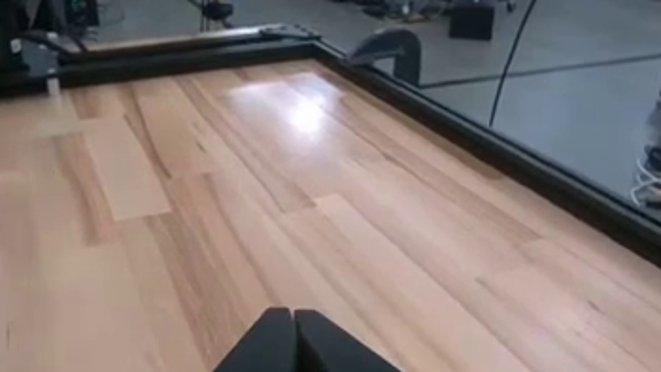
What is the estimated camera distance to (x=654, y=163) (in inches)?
96.17

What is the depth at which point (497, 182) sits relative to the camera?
1.641 feet

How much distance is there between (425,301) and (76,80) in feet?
1.667

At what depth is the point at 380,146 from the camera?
0.555 m

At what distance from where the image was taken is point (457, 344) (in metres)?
0.324

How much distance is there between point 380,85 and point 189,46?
0.870 feet

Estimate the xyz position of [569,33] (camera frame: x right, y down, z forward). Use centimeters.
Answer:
(141.8, -91.4, 401.8)

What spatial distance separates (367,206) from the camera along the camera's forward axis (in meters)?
0.451

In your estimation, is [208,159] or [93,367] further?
[208,159]

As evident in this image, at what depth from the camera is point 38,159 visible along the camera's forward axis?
1.643 ft

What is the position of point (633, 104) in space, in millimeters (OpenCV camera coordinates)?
(1328, -353, 2975)

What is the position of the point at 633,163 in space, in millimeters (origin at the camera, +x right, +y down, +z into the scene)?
(1096, -76, 2439)

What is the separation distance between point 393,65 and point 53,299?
0.509m

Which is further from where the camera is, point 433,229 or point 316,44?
point 316,44

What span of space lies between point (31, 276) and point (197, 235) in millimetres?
109

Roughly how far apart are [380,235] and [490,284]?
0.259 ft

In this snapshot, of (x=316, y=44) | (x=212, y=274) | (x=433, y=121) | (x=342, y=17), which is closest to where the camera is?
(x=212, y=274)

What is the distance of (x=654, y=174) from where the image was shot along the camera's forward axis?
236.3 cm

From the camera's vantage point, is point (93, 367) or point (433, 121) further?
point (433, 121)

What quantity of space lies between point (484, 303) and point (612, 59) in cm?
358.4

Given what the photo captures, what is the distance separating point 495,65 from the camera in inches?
131.42

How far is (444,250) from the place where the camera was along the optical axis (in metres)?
0.406

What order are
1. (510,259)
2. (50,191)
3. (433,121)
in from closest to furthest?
(510,259) < (50,191) < (433,121)
